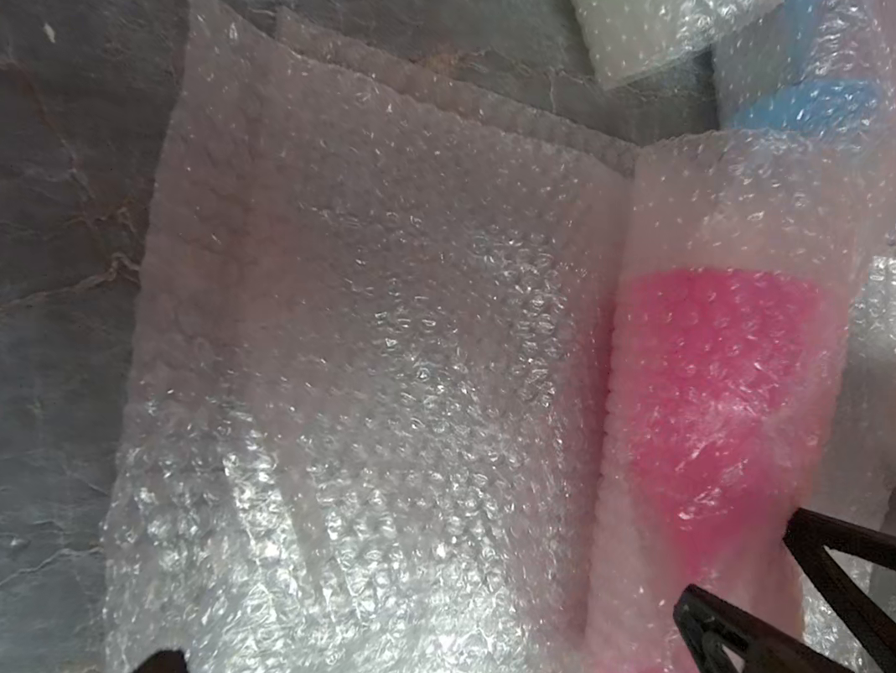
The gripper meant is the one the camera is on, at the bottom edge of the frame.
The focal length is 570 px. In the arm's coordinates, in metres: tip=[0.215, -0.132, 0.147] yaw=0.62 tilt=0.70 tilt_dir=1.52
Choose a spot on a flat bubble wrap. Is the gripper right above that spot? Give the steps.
Flat bubble wrap: pixel (365, 378)
Going straight down, the gripper lands at: (301, 516)
Offset right in the picture ≈ 0.025 m
Offset up in the picture ≈ 0.049 m
Picture right, in the arm's axes = (cos(yaw), sin(yaw)) = (cos(0.62), sin(0.62)) = (0.814, 0.581)
Picture up, in the arm's axes = (-sin(yaw), cos(yaw)) = (-0.581, 0.814)
Move = offset right × picture right + offset up × picture up = 0.025 × (0.814, 0.581) + 0.049 × (-0.581, 0.814) = (-0.008, 0.054) m
Goal = tip + move = (0.215, -0.132) + (-0.008, 0.054) = (0.207, -0.078) m
Length of the move = √((-0.008)² + 0.054²) = 0.055 m
Lined up (within 0.02 m)? 0.055 ≥ 0.02, so no
